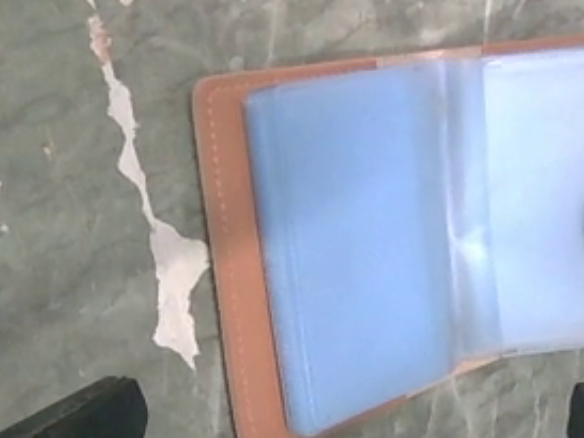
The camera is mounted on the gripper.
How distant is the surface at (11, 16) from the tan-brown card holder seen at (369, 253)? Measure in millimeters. Just about 108 mm.
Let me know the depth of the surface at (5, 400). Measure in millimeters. The surface at (5, 400) sits about 195 mm away.
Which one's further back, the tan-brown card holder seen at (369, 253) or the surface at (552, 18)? The surface at (552, 18), I'd say.
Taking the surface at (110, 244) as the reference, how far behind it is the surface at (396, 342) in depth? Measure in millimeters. The surface at (396, 342) is 41 mm farther back.
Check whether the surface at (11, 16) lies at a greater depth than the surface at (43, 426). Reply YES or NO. YES
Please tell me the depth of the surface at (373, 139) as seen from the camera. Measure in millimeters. Roughly 233 mm from the viewpoint.
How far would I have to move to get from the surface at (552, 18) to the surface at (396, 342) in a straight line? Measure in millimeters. My estimate is 126 mm.
